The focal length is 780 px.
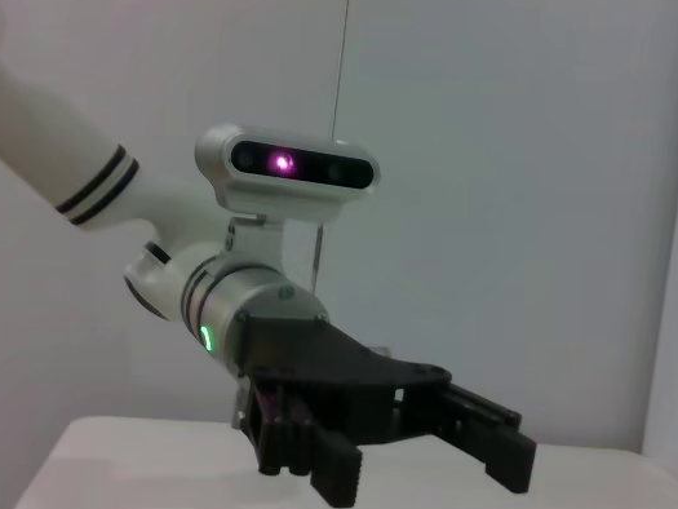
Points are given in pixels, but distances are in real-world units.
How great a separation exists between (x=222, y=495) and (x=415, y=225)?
30.8 cm

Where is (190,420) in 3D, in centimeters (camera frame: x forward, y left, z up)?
(76.2, 14.2, -15.9)

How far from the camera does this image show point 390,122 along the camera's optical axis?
743mm

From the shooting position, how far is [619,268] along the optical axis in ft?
2.546

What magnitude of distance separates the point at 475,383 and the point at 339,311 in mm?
156

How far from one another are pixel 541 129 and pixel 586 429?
30.7 centimetres

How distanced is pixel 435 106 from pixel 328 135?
0.107 m

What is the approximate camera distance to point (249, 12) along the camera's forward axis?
717 millimetres

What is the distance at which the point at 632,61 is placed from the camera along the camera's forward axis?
0.752 m

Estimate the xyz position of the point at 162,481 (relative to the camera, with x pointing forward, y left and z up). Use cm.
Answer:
(61.9, 13.7, -17.6)

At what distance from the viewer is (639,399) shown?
31.04 inches

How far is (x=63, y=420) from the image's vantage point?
755 mm

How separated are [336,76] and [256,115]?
0.083 metres

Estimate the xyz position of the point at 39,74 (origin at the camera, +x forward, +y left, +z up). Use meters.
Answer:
(0.711, 0.266, 0.161)

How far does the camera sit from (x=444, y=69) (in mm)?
741

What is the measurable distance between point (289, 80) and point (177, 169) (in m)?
0.133

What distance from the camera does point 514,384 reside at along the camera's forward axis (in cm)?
78.5

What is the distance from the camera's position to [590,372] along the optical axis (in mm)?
787
